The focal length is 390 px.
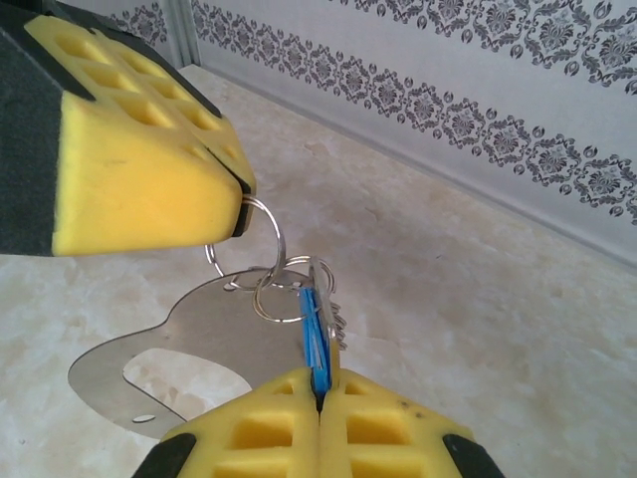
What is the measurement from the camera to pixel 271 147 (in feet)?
1.939

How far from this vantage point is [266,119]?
0.643 meters

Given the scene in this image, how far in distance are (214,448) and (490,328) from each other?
1.291ft

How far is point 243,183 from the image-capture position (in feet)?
0.307

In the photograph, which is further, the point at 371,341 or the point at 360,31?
the point at 360,31

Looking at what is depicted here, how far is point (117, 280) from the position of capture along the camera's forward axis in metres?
0.426

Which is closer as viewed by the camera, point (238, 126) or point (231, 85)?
point (238, 126)

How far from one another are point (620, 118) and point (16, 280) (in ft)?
2.195

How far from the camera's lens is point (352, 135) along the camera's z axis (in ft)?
2.133

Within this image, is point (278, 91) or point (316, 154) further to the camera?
point (278, 91)

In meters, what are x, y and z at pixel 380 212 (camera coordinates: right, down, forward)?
(0.080, -0.039, 0.507)

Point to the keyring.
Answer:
(195, 338)

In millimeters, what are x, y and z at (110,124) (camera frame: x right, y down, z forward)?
(-41, -23, 76)

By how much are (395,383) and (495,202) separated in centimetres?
31.4

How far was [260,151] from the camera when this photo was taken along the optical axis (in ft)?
1.918

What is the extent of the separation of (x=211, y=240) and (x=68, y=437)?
1.087ft

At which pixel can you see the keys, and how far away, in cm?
[317,334], 8.4 cm

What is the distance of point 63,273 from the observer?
1.407 ft

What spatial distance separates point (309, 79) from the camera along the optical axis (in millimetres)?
647
